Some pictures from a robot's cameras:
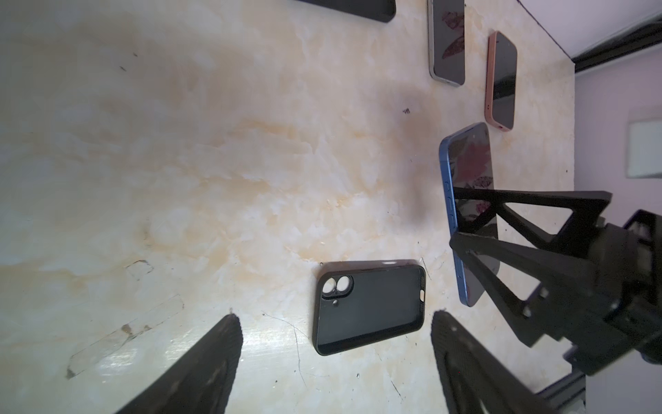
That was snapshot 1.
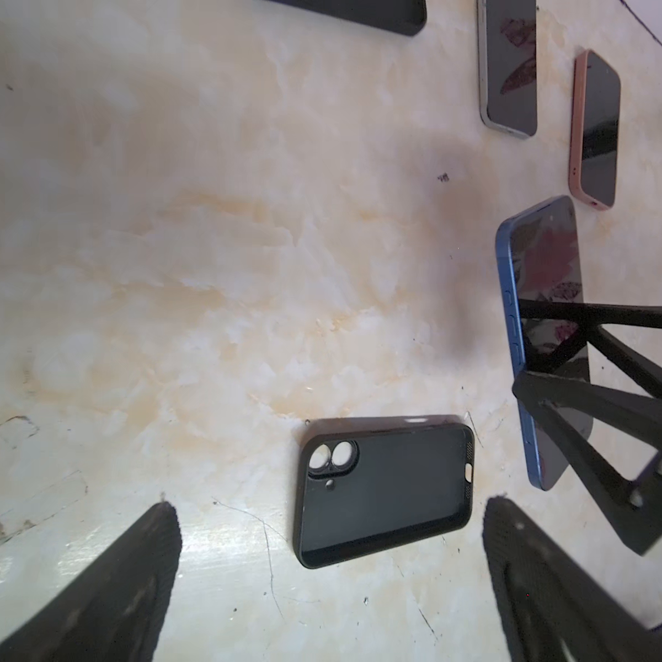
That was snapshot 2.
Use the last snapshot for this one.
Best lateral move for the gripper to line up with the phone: right.
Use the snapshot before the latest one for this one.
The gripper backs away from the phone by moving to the left.
